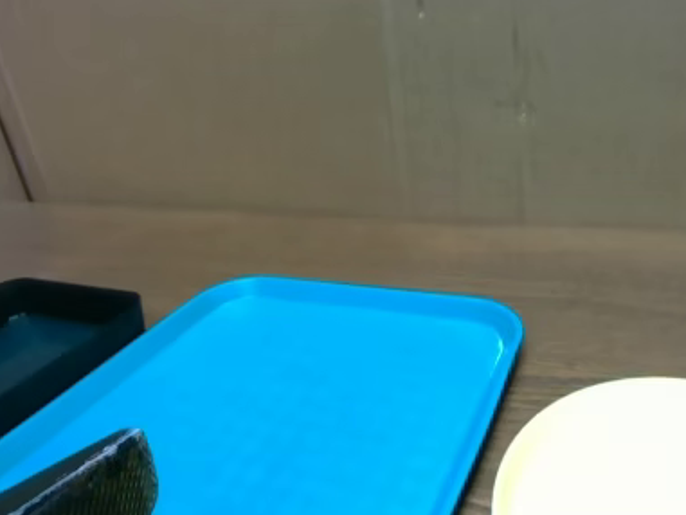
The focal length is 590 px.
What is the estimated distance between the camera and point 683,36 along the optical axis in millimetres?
475

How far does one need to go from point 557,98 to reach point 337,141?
26.5 cm

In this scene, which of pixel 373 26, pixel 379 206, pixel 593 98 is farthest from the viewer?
pixel 379 206

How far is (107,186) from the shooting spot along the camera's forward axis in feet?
3.11

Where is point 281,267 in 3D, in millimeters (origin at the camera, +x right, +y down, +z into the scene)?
(-61, 10, 629)

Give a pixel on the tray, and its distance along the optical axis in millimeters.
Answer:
(274,411), 410 millimeters

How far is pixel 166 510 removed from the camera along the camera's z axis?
1.145 ft

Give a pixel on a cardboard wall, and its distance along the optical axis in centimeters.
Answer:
(508, 51), 55.8 centimeters

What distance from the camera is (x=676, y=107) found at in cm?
50.2

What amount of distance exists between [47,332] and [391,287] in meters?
0.32

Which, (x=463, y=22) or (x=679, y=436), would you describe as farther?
(x=463, y=22)

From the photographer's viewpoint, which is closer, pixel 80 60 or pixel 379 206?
pixel 379 206

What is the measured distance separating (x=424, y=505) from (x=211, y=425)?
0.537 ft

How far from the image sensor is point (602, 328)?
0.42 m

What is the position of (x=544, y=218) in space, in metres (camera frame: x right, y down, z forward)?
(0.221, -0.042, 0.614)

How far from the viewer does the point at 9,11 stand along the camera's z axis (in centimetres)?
88.2

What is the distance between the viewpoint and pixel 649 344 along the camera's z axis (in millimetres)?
396

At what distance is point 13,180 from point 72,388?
751 millimetres

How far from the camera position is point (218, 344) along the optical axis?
50.6 centimetres
